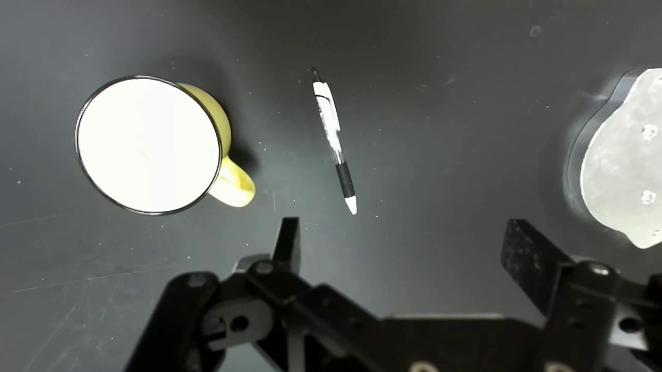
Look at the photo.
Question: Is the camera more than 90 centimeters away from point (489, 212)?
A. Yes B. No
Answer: B. No

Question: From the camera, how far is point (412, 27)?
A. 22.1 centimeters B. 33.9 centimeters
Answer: B. 33.9 centimeters

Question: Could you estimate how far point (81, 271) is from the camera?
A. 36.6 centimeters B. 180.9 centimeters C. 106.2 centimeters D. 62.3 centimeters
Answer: A. 36.6 centimeters

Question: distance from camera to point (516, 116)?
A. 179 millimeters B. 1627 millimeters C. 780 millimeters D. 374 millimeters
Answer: D. 374 millimeters

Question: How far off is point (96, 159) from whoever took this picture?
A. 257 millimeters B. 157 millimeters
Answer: A. 257 millimeters

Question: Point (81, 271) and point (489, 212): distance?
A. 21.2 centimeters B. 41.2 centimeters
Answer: B. 41.2 centimeters

